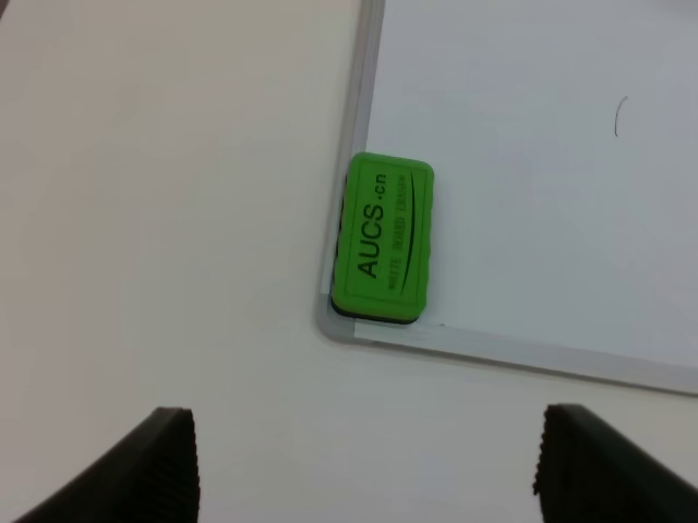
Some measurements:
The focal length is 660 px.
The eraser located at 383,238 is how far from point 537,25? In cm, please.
23.5 cm

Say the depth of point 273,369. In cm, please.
38.7 cm

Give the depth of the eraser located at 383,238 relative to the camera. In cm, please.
40.3 cm

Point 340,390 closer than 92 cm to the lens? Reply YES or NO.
YES

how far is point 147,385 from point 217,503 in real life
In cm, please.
7.6 cm

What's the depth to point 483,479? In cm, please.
38.1 cm

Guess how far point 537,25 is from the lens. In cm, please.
51.3 cm

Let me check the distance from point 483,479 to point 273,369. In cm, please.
13.6 cm

